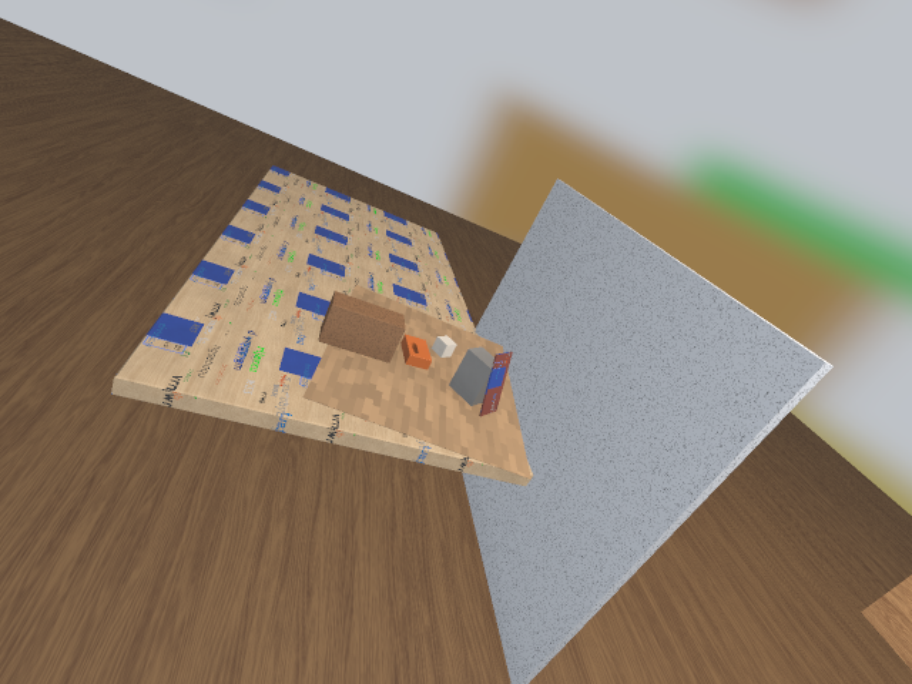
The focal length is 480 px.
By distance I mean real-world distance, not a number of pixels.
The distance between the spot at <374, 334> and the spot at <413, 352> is 0.095 meters.
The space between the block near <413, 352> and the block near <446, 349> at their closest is 0.027 meters.
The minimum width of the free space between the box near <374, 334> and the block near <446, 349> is 0.107 meters.
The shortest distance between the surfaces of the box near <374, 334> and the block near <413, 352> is 0.029 meters.
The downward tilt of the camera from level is 24 deg.
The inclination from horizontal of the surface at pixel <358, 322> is 89 deg.
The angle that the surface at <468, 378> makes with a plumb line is 0 deg.
